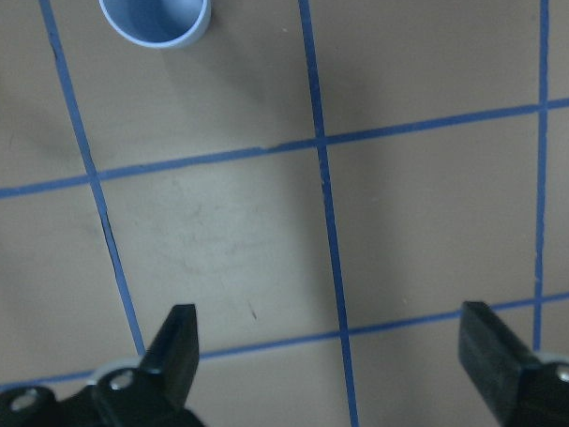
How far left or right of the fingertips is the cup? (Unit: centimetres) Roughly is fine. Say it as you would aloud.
Fifteen centimetres left.
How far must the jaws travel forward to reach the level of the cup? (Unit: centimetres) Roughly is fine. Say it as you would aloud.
Twenty-nine centimetres.
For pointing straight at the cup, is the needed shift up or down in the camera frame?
Up.
